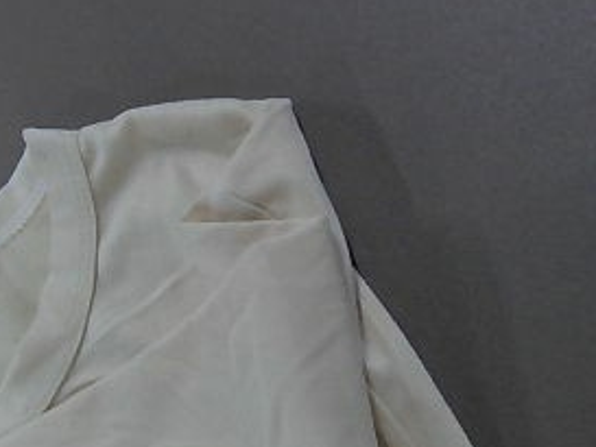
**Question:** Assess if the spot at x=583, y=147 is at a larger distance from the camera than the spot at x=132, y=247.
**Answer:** No.

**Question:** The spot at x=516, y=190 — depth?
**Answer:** 273 millimetres.

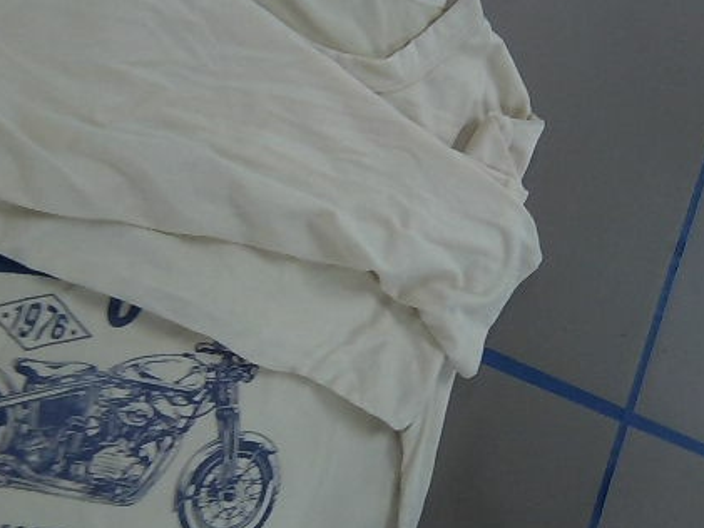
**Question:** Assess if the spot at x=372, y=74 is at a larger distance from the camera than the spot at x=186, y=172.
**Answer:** Yes.

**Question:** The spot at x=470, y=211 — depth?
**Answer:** 406 millimetres.

